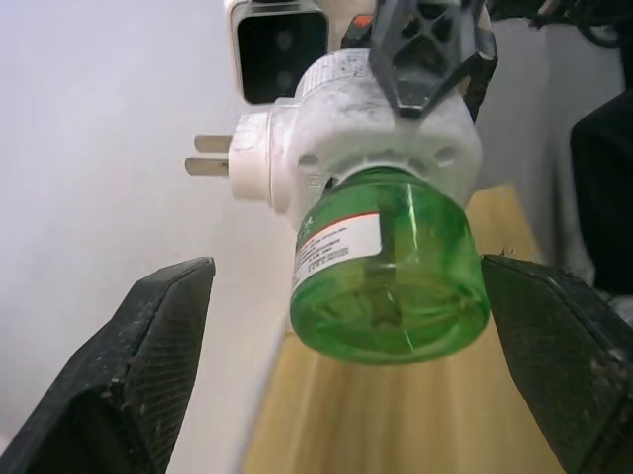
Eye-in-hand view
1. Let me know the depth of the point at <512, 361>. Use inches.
3.3in
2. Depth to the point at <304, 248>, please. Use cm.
10.2cm
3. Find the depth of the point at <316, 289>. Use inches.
3.7in
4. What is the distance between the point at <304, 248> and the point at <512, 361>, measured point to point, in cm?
5.5cm
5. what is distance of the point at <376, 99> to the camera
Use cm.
10.9cm
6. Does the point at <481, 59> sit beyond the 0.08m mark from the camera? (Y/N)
Y
